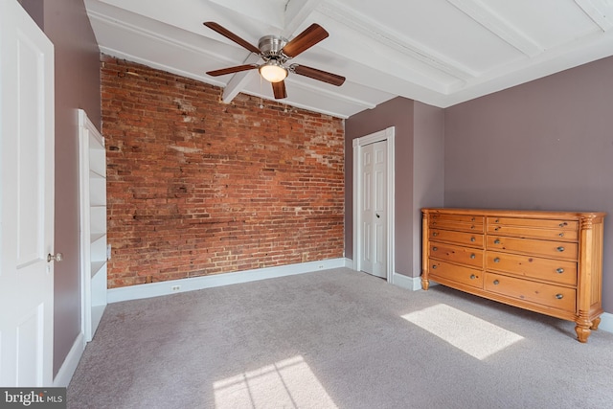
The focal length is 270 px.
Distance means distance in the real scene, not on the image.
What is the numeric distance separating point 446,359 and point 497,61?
309 cm

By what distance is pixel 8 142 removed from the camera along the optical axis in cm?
109

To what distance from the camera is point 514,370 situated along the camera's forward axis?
194 centimetres

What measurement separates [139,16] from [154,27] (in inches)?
6.4

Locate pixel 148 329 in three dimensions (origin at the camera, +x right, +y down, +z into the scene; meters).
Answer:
(-1.54, 1.22, 2.62)

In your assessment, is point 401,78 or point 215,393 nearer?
point 215,393

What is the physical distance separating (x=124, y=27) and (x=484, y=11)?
11.2 feet

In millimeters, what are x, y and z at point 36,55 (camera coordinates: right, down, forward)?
(-1353, -750, 1352)

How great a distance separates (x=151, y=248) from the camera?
11.6 feet

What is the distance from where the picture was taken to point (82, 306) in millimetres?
2338

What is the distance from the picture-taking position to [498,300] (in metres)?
2.86

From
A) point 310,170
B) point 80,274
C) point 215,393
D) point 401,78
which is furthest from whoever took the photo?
point 310,170

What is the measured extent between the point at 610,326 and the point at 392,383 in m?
2.36

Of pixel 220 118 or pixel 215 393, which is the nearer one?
pixel 215 393

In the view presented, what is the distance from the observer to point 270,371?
1.98 metres

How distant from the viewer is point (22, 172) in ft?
3.98

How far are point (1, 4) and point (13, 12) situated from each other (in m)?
0.12

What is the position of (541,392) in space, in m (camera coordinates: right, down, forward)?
(1.51, 1.20, 1.73)

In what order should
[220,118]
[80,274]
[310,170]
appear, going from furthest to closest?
1. [310,170]
2. [220,118]
3. [80,274]

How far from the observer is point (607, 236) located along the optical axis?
2.54 meters

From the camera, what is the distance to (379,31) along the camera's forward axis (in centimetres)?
251

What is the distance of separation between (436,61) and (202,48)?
2624 mm
